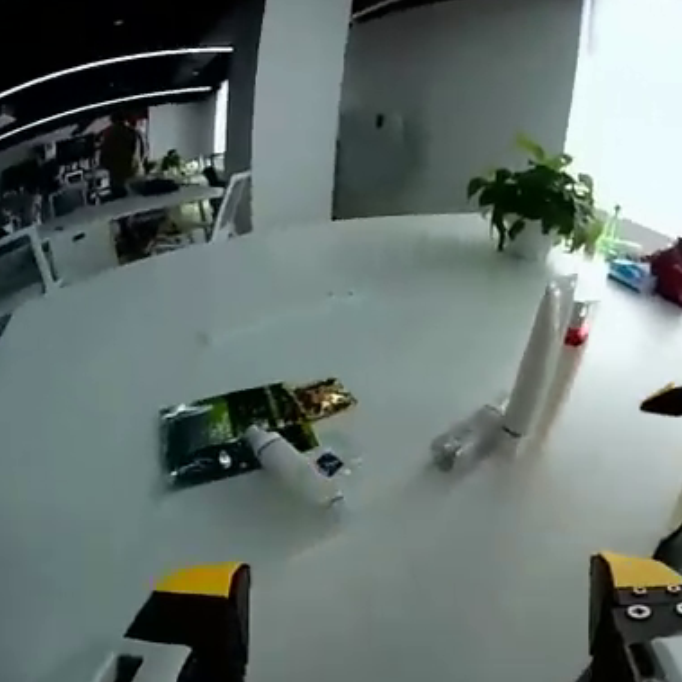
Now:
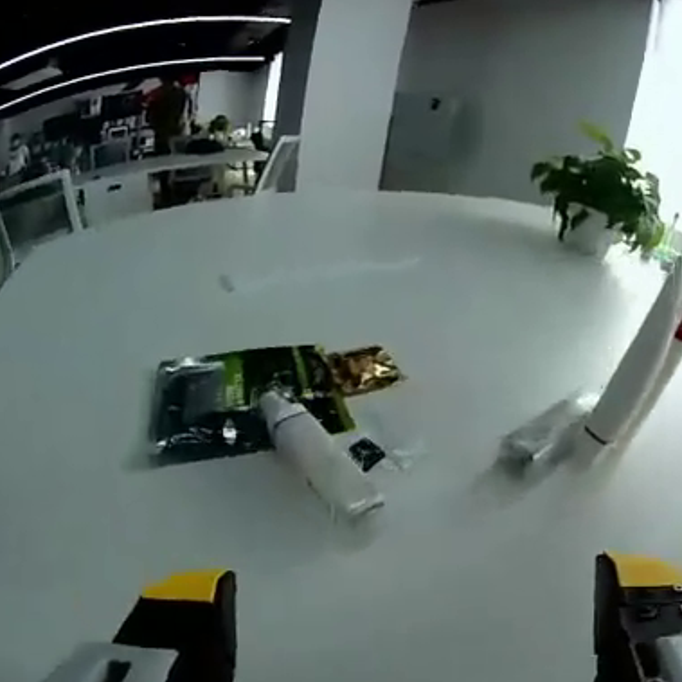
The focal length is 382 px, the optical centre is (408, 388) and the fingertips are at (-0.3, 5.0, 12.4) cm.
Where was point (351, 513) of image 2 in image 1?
[319, 508]
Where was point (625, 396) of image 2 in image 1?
[527, 398]
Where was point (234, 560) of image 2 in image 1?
[242, 559]
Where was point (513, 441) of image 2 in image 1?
[442, 442]
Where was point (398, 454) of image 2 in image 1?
[353, 462]
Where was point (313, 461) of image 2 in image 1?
[290, 474]
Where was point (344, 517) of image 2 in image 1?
[316, 514]
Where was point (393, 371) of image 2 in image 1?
[346, 397]
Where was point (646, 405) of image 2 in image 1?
[552, 403]
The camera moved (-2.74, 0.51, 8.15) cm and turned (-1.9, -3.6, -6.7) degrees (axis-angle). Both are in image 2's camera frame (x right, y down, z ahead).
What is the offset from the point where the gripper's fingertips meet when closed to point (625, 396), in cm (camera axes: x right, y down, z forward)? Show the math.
In image 1: (527, 398)
Lens distortion: too large to triangulate
Estimated depth: about 23.7 cm
Right of the camera: about 15.2 cm
Down from the camera: about 0.6 cm
From the fingertips = (right, down, depth) - fingertips = (15.2, 0.6, 23.7) - (-0.3, 5.0, 12.4) = (15.5, -4.4, 11.3) cm
Would closing now pinch that exact spot? no
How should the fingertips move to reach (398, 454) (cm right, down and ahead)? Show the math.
In image 1: (353, 462)
Lens distortion: small
Corrected for the turn = (353, 462) rotated by (1.9, 3.6, 6.7) degrees = (370, 443)
Shift in x = 370 - 398 = -28 px
Pixels from centre = 370 - 408 = -38 px
Depth = (focal length * move right - pixels from centre * move ahead) / shift = (382 * (-2.74) - (-38) * 8.15) / (-28) = (-1046.68 - (-309.7)) / (-28) = -736.98 / (-28) = 26.3 cm
Right of the camera = (x - centre x) * depth / focal length = (398 - 408) * 26.3 / 382 = -0.7 cm
Down from the camera = (y - centre y) * depth / focal length = (454 - 388) * 26.3 / 382 = 4.5 cm
From the fingertips = (right, down, depth) - fingertips = (-0.7, 4.5, 26.3) - (-0.3, 5.0, 12.4) = (-0.4, -0.5, 13.9) cm
Would closing now pinch that exact spot? no
